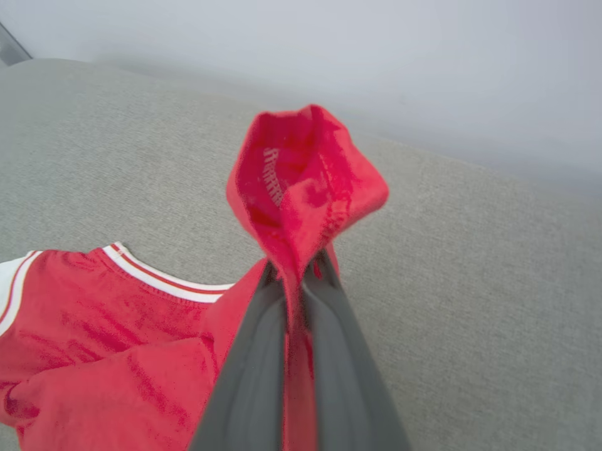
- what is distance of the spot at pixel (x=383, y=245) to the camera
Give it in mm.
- around 267mm
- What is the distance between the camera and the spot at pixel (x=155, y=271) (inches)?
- around 10in
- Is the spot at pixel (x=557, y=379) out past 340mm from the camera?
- no
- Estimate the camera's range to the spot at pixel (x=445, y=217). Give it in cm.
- around 28cm
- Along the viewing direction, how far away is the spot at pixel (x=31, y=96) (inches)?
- around 16in
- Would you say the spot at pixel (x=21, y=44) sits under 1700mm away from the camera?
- yes
